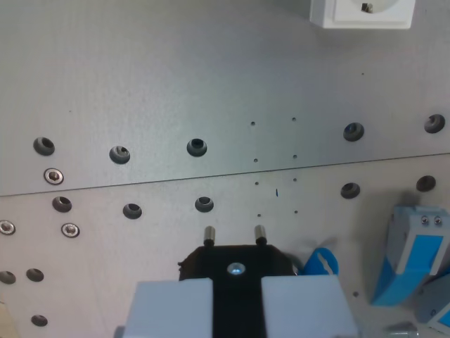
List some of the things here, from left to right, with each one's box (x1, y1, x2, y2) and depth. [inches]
- white power socket: [310, 0, 416, 30], 11.4 in
- blue and grey device: [372, 206, 450, 306], 15.1 in
- blue and grey device: [415, 275, 450, 335], 17.3 in

